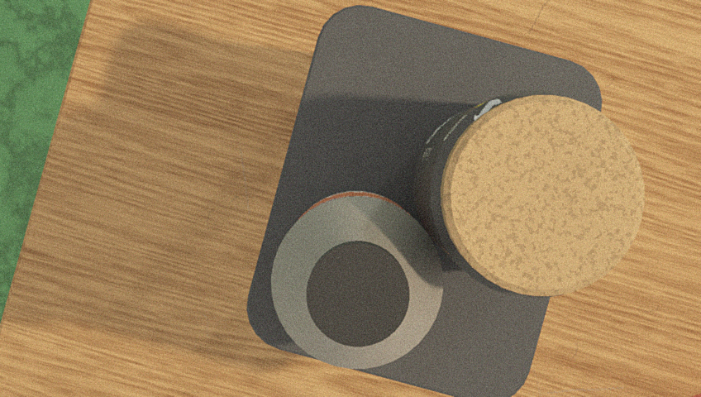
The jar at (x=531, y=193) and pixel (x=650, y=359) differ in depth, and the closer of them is the jar at (x=531, y=193).
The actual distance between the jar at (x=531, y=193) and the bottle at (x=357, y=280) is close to 5.6 cm.
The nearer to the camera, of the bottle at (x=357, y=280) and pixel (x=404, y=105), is the bottle at (x=357, y=280).
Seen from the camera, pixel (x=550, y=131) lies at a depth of 37.1 cm.
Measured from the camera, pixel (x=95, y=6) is 72.3 cm away.
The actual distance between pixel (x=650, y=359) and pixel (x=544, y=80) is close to 27.5 cm.
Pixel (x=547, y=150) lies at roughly 37.2 cm from the camera.
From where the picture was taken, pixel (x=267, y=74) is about 72.4 cm away.
